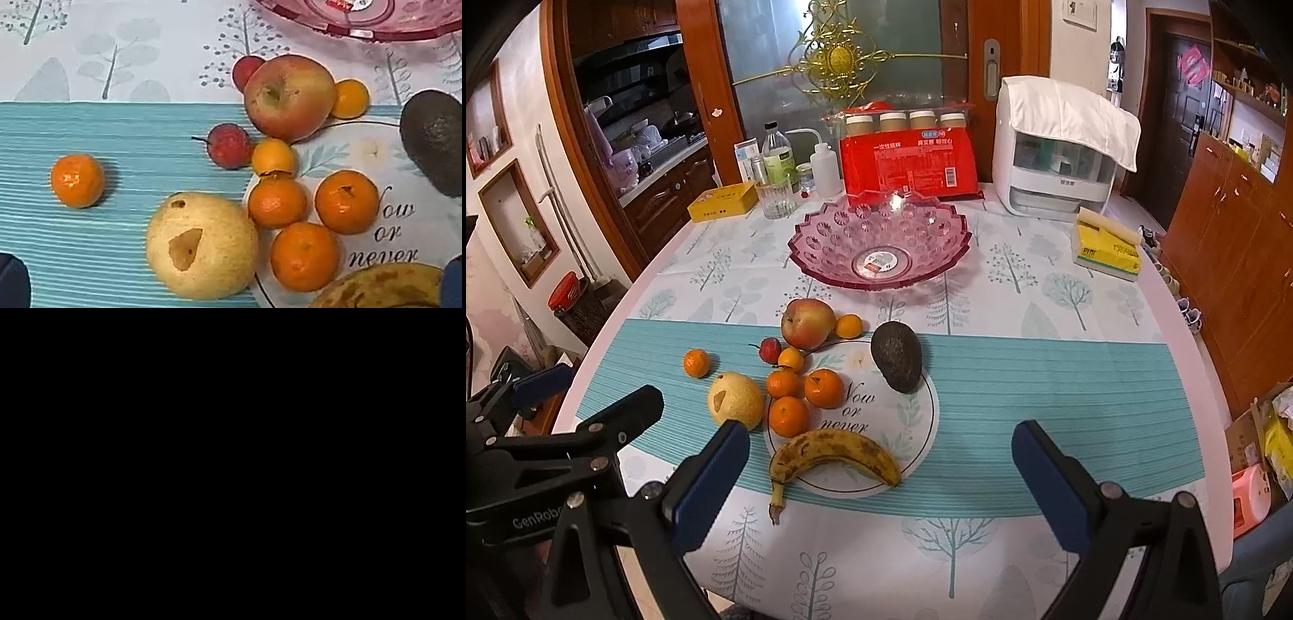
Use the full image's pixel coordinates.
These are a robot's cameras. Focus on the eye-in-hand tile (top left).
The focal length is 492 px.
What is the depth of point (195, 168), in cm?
37.5
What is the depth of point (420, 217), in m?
0.34
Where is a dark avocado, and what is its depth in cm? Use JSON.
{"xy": [440, 143], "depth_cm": 33.3}
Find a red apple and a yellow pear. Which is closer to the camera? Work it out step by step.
Red apple: at (287, 97), depth ≈ 34.4 cm
Yellow pear: at (202, 245), depth ≈ 28.1 cm
Depths: 28.1 < 34.4
Answer: yellow pear
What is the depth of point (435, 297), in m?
0.28
